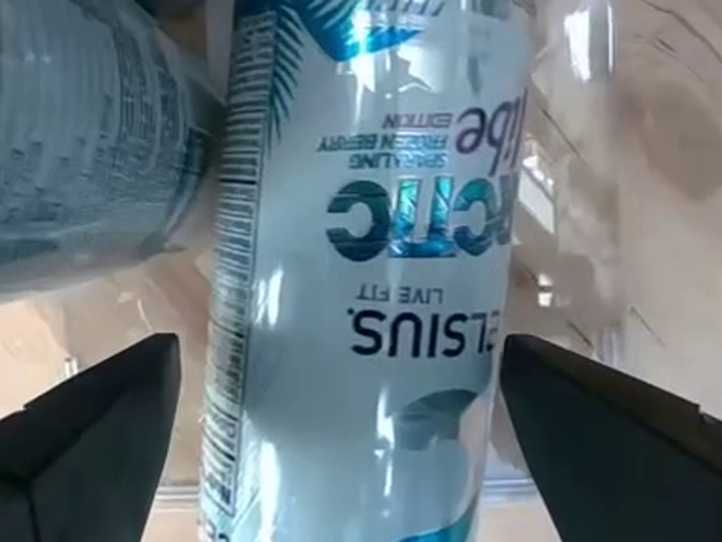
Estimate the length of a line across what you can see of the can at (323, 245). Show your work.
Actual span ~ 4.7 cm
Edge pixels: (219, 235), (509, 265)
Span in pixels = sqrt((509 - 219)**2 + (265 - 235)**2) = 292 px
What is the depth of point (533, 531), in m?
0.145
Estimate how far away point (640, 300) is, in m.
0.136
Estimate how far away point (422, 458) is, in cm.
9.2
